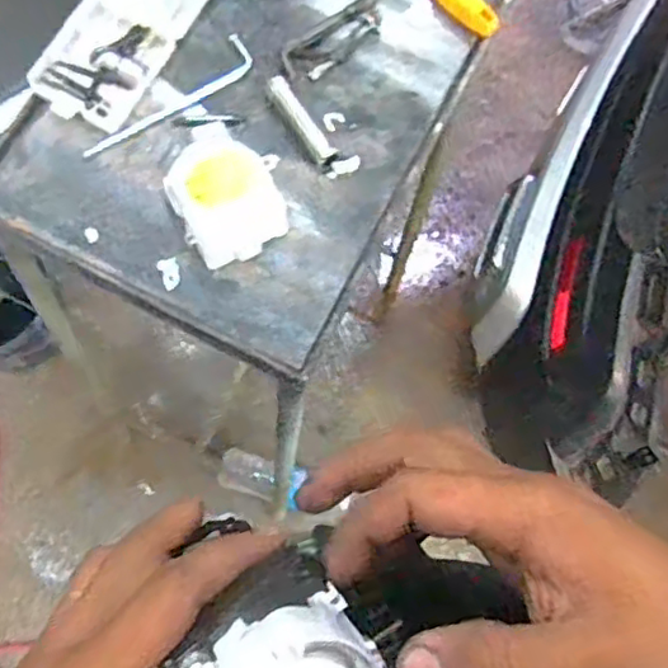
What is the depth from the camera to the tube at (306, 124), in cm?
64.4
